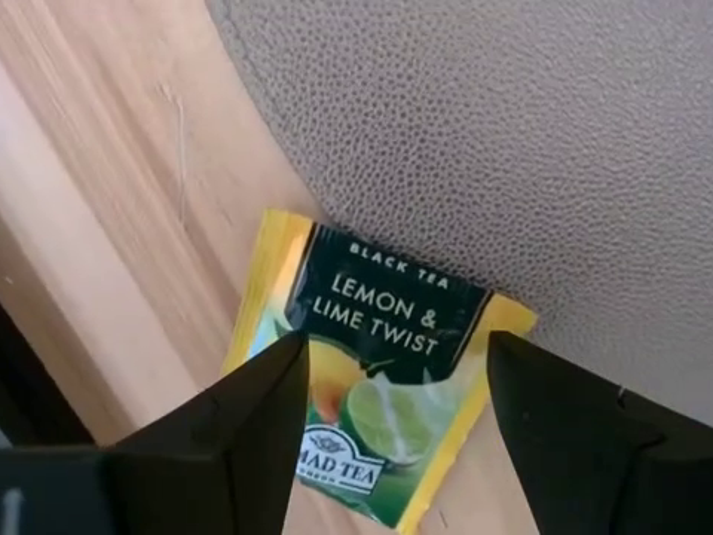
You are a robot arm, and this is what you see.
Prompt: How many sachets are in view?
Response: Just one

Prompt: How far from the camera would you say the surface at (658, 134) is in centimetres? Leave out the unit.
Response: 9.3

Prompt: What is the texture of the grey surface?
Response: The grey surface has a pebbled, leather-like texture.

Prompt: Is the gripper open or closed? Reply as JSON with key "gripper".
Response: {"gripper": "open"}

